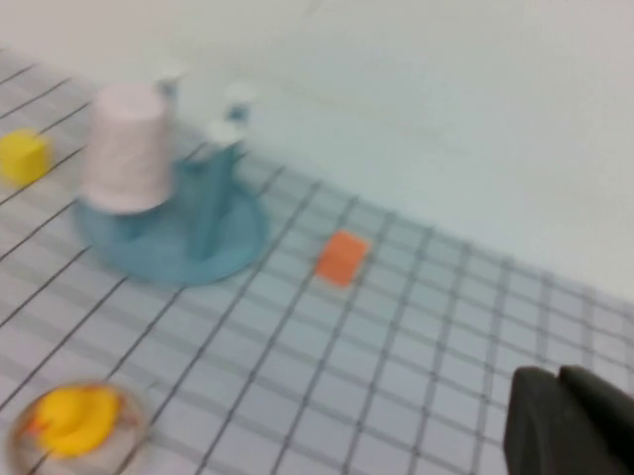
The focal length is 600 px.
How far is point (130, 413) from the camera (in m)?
0.43
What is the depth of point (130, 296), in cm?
51.9
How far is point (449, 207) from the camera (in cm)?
68.8
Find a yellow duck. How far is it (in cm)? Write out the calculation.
Location: (75, 418)
Edges: (31, 421), (115, 421)
Span in pixels = 115 − 31 = 84 px
True span ≈ 5.4 cm
Depth = focal length × true span / span in pixels = 600 × 5.4 / 84 = 38.6 cm
